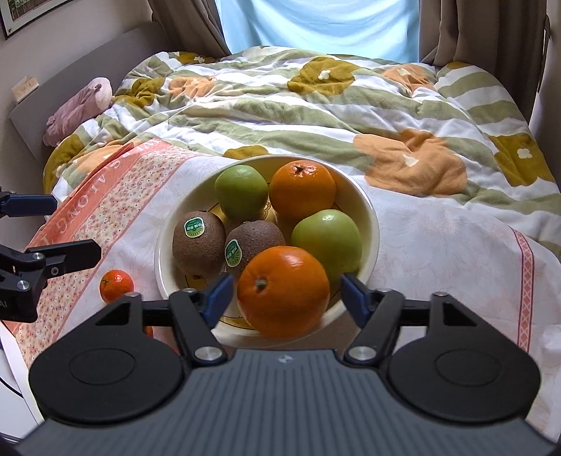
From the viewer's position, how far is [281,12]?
1.14 metres

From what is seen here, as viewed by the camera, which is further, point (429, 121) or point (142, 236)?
point (429, 121)

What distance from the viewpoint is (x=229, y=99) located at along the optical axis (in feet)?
2.73

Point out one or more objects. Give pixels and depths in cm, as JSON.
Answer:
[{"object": "pink soft toy", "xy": [79, 108], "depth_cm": 82.3}, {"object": "cream bowl", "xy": [368, 210], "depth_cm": 21.6}, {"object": "orange", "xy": [302, 191], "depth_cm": 22.4}, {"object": "small mandarin", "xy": [116, 285], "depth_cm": 21.5}]

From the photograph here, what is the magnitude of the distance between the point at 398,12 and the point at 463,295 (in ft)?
4.45

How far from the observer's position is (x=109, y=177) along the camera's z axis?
1.265 ft

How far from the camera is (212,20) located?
1192mm

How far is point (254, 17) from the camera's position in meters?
1.22

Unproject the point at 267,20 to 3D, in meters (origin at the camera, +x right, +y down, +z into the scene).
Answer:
(-0.095, -1.136, 1.208)

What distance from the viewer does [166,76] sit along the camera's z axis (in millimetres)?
1071

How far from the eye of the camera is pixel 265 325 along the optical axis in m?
0.15

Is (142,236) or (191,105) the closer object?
(142,236)

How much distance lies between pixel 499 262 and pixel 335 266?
0.17 meters

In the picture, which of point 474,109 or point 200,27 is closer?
point 474,109

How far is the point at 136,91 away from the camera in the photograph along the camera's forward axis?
1.02 metres

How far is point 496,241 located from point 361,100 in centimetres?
59.0

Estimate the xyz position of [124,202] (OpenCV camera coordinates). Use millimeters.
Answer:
(-234, -19, 334)

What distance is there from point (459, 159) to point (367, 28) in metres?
1.00
